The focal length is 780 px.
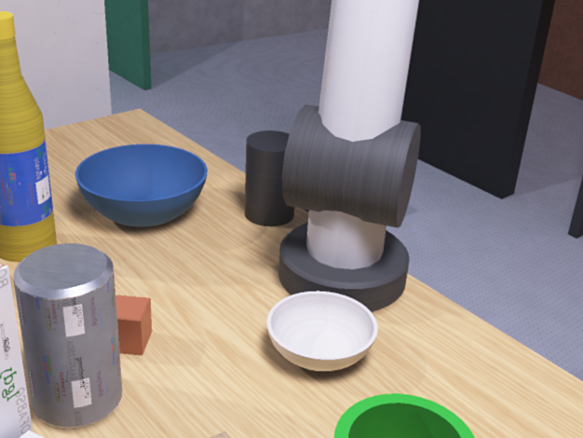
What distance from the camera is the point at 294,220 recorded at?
851 millimetres

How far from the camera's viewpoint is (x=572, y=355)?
1.856 metres

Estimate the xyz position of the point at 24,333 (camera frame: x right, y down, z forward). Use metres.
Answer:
(-0.182, 0.078, 0.534)

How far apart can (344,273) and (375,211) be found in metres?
0.073

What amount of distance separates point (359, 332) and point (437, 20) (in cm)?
206.5

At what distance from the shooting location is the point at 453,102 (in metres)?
2.588

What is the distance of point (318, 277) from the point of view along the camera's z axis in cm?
69.3

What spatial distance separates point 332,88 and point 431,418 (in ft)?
0.919

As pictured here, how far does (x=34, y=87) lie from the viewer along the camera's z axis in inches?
43.84

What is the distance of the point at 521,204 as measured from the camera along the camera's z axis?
8.287 feet

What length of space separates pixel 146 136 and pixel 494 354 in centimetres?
56.0

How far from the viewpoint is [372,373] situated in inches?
25.06

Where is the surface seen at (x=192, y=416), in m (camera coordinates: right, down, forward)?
(-0.074, 0.148, 0.584)

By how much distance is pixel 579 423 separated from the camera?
59.7 cm

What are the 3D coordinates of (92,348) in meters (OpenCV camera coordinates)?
(-0.137, 0.089, 0.537)

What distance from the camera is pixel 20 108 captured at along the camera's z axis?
688 millimetres
